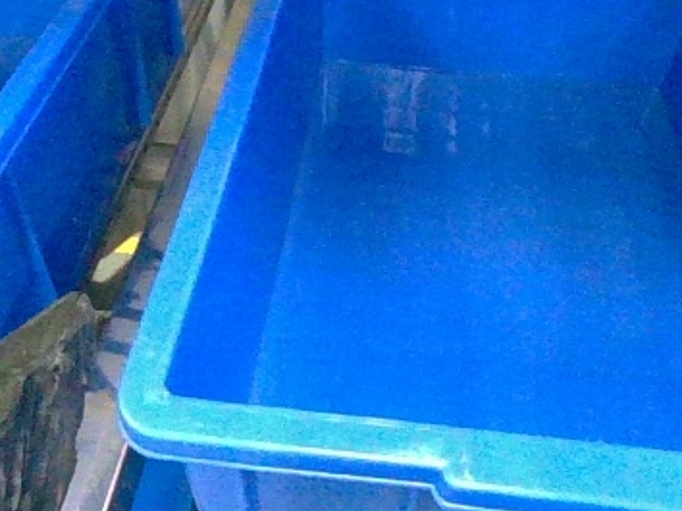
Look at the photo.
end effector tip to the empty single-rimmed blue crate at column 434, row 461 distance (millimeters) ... 171
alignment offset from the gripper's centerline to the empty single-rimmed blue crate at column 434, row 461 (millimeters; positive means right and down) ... [23, 143]
